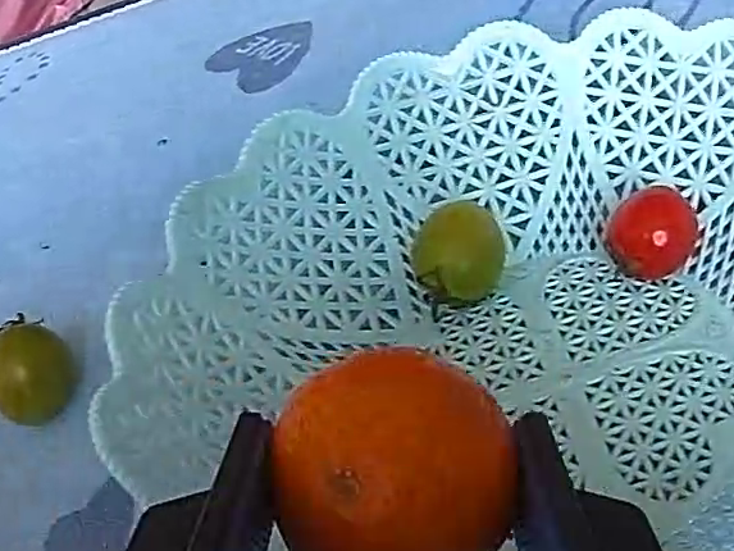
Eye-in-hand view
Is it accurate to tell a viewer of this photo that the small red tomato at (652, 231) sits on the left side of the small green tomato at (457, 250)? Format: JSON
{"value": "no"}

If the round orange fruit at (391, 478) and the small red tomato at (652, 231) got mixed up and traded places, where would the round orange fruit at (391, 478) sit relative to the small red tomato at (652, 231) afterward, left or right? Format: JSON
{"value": "right"}

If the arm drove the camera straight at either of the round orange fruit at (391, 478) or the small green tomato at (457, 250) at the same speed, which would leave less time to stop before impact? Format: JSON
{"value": "the round orange fruit"}

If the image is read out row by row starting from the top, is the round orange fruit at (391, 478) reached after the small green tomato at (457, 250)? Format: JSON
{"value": "yes"}

